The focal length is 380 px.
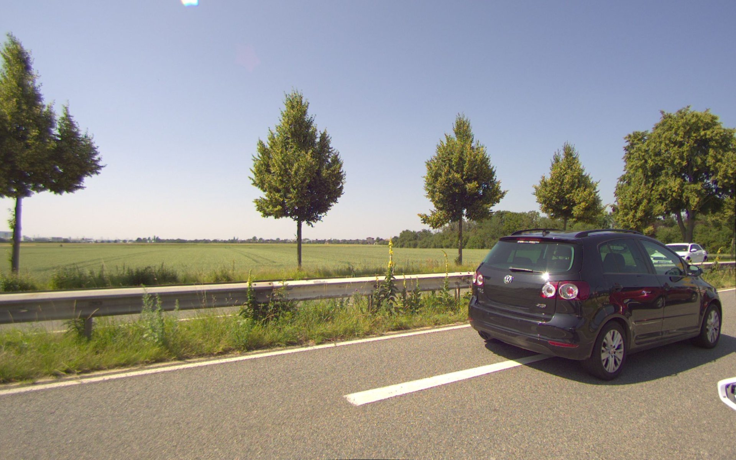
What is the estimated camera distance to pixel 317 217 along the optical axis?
2140cm

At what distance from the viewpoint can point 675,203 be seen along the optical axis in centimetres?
4544

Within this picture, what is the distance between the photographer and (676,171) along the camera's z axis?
151 ft

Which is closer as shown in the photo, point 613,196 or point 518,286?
point 518,286

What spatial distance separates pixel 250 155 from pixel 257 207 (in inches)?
132

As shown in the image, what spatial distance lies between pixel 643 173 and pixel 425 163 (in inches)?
1321

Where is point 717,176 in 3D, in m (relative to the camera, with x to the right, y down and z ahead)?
(37.03, -5.78, 40.34)

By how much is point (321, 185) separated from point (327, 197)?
83 centimetres

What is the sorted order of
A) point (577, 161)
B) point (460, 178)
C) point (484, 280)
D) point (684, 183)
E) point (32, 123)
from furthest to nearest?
1. point (684, 183)
2. point (577, 161)
3. point (460, 178)
4. point (32, 123)
5. point (484, 280)

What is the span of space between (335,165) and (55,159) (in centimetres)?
1251

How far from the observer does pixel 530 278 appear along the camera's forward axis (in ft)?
13.1

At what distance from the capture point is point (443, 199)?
27.1 meters

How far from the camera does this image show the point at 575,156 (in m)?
33.3

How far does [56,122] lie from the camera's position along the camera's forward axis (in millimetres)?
16392

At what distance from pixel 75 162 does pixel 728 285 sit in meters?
24.5

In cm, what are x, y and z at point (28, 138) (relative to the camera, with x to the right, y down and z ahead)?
(-1287, -339, 1418)

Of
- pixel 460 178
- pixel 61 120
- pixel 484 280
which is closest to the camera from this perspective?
pixel 484 280

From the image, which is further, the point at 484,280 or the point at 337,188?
the point at 337,188

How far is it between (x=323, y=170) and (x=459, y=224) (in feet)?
39.2

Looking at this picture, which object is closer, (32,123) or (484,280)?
(484,280)

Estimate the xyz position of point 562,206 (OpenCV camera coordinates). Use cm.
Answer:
(1685, -223, 3326)

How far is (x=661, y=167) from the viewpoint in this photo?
43424 mm

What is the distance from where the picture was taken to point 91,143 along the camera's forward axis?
55.7 ft
